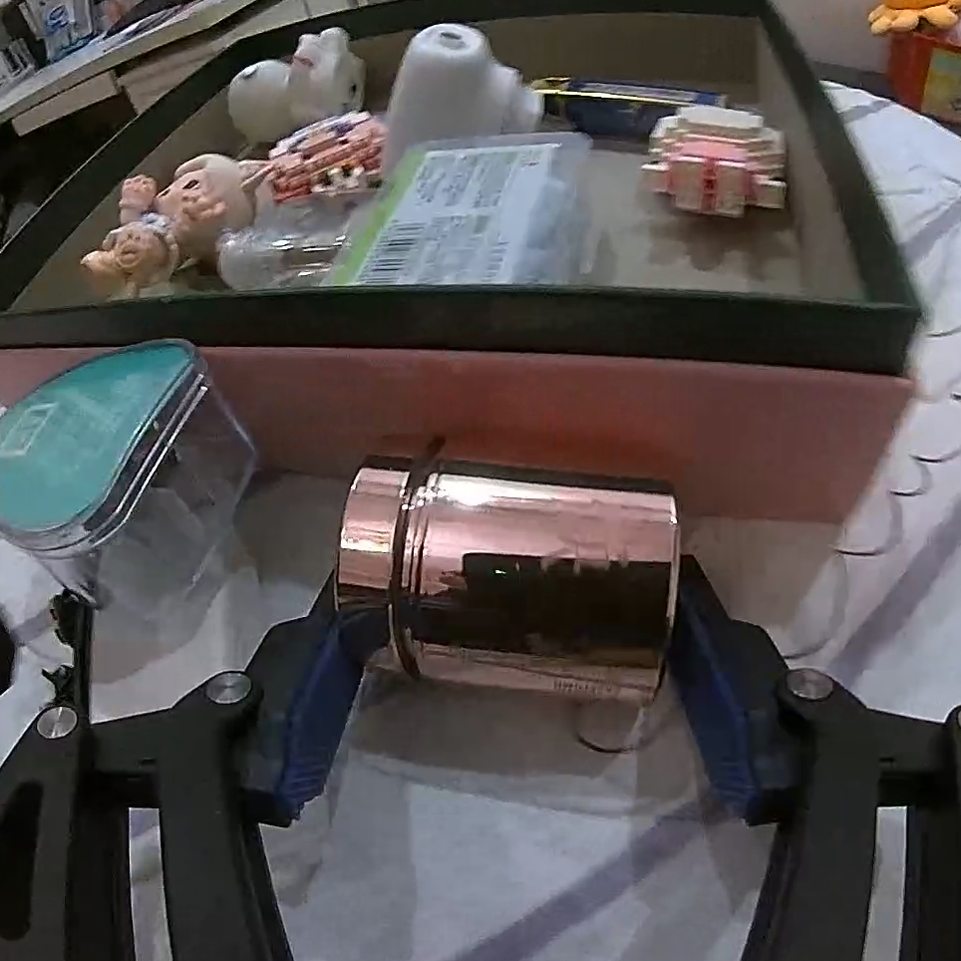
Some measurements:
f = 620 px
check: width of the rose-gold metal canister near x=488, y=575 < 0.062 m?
yes

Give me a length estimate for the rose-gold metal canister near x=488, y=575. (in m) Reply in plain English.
That's around 0.051 m.

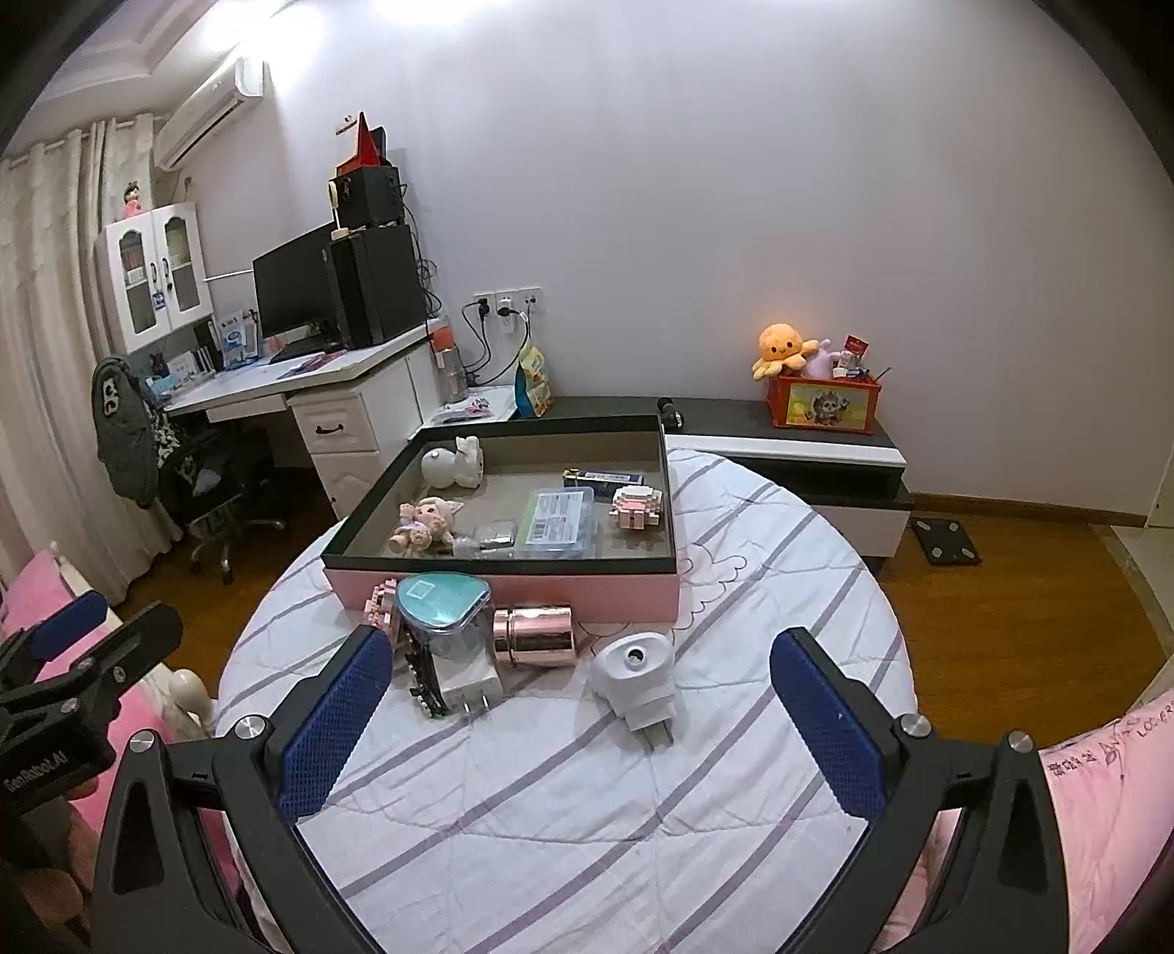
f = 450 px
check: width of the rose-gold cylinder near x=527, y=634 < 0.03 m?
no

